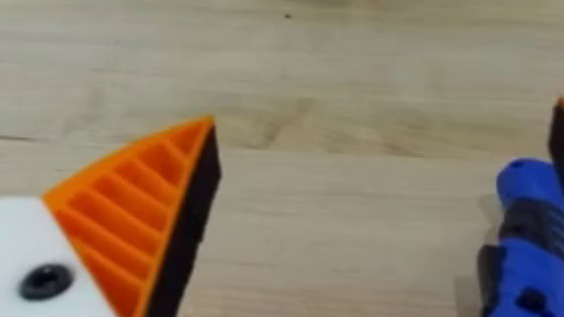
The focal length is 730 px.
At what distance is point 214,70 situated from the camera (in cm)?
46.9

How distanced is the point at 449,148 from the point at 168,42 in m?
0.207

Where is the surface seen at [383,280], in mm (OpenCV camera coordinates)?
(48, 56, 343)

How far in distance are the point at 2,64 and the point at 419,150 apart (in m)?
0.278

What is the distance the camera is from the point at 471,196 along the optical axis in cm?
37.4

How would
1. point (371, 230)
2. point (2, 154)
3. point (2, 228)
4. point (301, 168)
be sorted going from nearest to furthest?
point (2, 228), point (371, 230), point (301, 168), point (2, 154)

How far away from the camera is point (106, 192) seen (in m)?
0.153

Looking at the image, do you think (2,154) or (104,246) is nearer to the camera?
(104,246)

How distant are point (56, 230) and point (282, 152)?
0.278 meters

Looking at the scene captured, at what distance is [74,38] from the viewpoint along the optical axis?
508mm

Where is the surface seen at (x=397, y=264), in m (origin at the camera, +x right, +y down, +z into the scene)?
(0.055, 0.050, 0.349)

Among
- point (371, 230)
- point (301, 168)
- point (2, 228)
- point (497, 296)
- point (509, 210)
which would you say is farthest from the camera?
point (301, 168)

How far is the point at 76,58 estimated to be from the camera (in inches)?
19.32

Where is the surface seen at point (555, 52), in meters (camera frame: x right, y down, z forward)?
(0.177, -0.068, 0.452)

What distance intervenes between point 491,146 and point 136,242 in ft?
0.961

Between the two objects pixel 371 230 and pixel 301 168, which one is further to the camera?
pixel 301 168

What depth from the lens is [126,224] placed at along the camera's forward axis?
0.472ft

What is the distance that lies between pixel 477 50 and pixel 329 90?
0.103 meters

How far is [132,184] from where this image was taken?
0.511 feet

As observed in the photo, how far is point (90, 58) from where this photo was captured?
48.9cm

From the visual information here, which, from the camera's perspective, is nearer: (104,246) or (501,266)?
(104,246)

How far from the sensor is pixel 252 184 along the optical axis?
1.297ft

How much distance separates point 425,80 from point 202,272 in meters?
0.182
